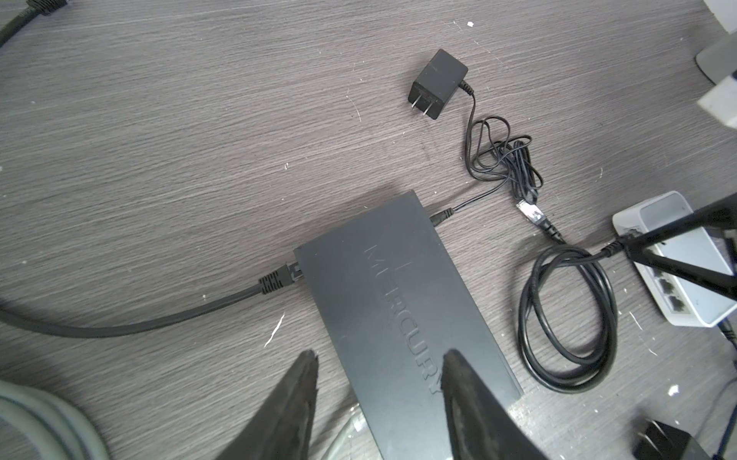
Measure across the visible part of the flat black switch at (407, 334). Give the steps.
Real size ≈ 10.4 cm
Edge pixels: (343, 369), (473, 300)
Size in pixels = √((473 - 343)² + (369 - 300)²) = 147 px
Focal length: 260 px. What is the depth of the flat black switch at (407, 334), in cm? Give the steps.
Distance = focal length × real size / size in pixels = 260 × 10.4 / 147 = 18.4 cm
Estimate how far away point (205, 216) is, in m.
0.204
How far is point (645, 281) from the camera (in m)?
0.241
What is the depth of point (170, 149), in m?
0.213
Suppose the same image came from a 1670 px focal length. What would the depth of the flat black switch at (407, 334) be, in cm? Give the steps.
Distance = focal length × real size / size in pixels = 1670 × 10.4 / 147 = 118.1 cm
